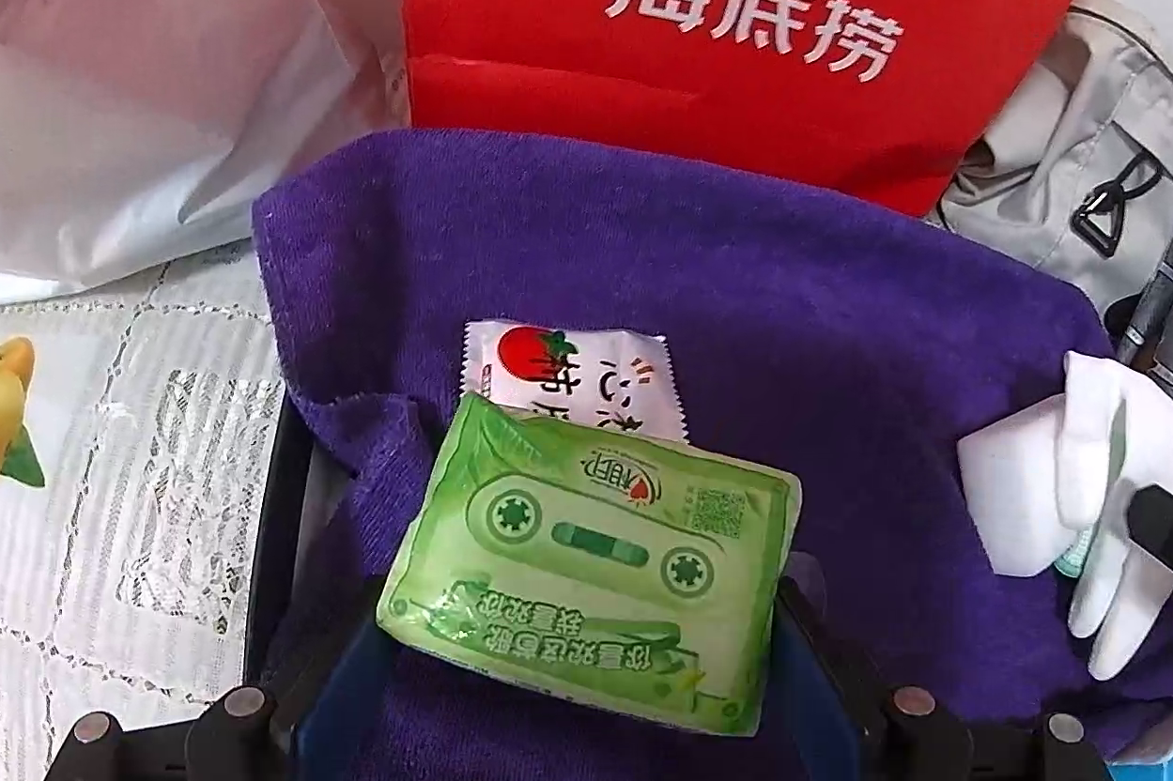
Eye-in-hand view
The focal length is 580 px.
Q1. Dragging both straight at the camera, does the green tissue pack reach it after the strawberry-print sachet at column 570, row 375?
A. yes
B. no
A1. B

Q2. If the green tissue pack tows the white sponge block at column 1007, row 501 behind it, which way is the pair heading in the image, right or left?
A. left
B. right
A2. A

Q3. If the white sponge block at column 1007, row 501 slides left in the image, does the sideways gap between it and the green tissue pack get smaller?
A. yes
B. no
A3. A

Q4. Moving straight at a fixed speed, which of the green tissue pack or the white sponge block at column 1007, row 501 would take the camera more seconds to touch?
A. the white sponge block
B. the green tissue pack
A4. A

